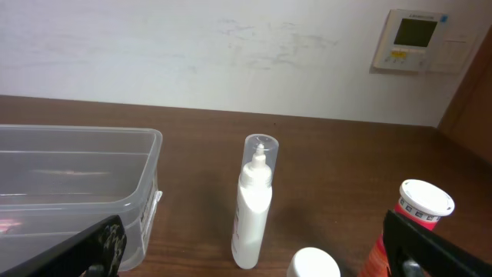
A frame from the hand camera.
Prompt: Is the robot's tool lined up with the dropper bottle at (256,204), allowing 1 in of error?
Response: no

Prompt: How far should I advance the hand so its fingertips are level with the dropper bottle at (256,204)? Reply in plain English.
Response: About 4.0 in along the axis.

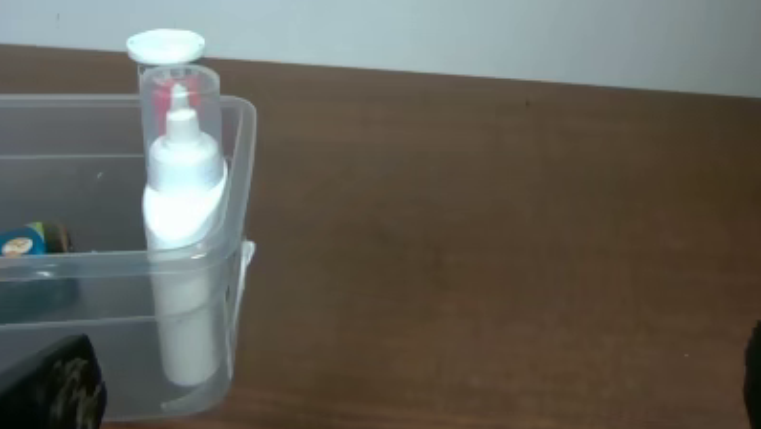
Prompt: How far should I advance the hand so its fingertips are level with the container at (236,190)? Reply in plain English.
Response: About 6.0 in along the axis.

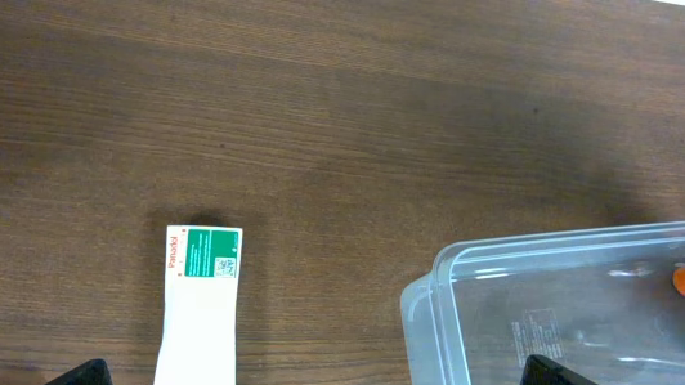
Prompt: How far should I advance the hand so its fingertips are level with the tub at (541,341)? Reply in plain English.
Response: About 7.5 in along the axis.

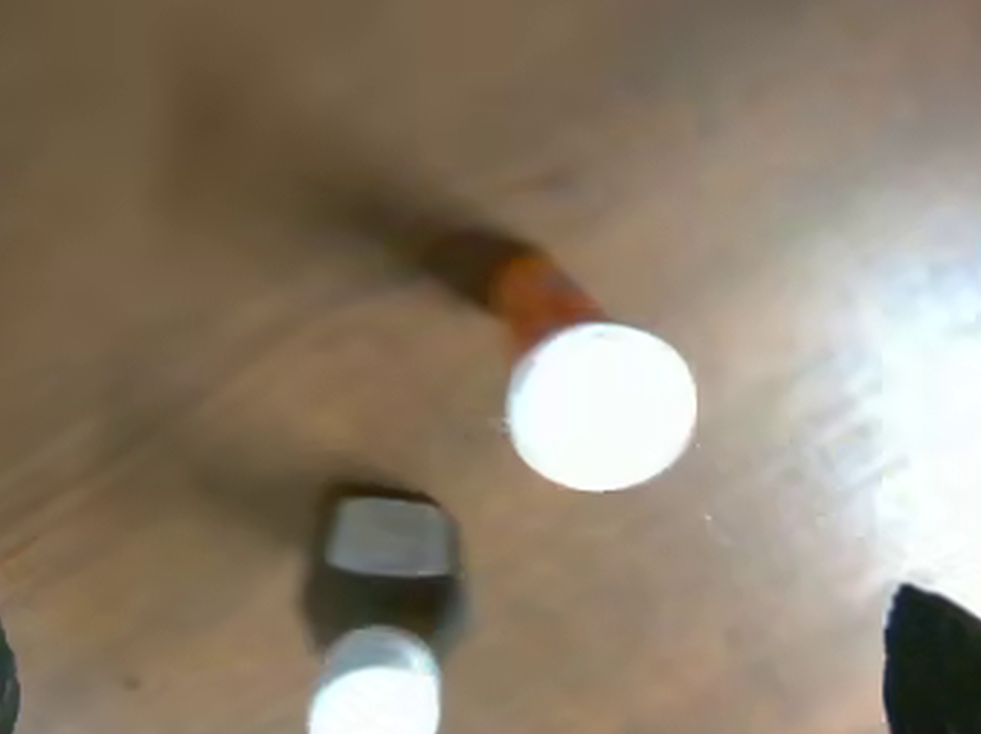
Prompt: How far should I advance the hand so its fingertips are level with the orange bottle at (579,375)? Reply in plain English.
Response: About 3.6 in along the axis.

